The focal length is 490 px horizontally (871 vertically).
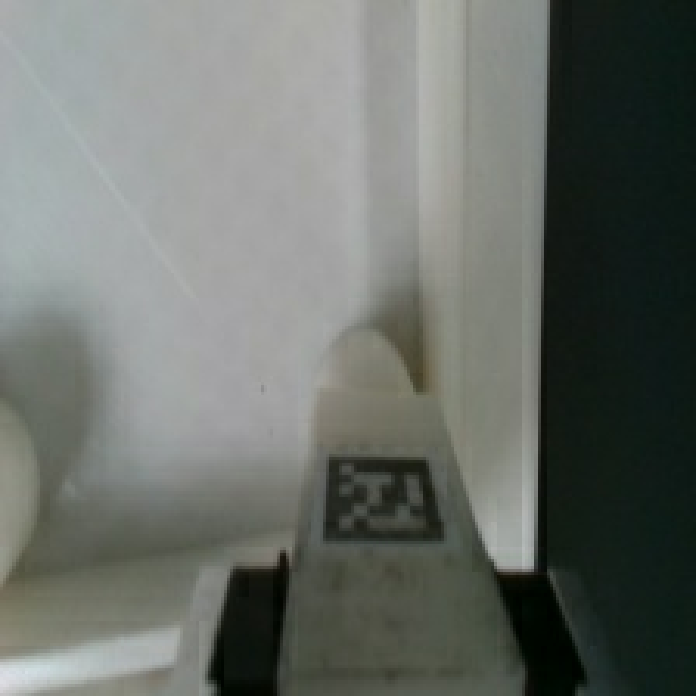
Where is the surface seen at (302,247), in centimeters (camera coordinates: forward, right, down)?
(14.3, -1.5, -1.6)

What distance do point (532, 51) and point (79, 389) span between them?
133mm

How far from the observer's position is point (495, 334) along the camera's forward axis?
126mm

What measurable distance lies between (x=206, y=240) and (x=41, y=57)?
0.049 meters

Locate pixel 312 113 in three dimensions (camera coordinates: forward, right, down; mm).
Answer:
(138, -11, -36)

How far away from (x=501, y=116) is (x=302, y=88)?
5.4 centimetres

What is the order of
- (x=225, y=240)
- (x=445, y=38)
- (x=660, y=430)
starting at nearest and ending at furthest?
(x=445, y=38), (x=225, y=240), (x=660, y=430)

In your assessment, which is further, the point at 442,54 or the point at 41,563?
the point at 41,563

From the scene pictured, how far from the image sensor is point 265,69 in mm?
135

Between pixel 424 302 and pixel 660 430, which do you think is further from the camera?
pixel 660 430

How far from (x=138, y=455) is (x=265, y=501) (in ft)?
0.126

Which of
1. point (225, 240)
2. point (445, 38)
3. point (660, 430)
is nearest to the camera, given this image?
point (445, 38)

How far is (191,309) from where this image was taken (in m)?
0.143

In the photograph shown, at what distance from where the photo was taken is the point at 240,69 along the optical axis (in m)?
0.134

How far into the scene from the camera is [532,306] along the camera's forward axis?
12.6 centimetres

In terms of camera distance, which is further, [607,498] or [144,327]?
[607,498]

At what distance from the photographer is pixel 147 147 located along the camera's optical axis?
13.5cm

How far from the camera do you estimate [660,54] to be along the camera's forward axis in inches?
5.83

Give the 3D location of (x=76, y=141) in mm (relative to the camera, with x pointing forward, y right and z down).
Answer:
(134, -75, -31)

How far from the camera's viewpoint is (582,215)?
153mm

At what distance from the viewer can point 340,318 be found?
0.482ft

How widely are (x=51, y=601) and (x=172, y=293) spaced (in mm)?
61

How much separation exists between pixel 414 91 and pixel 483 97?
0.088ft
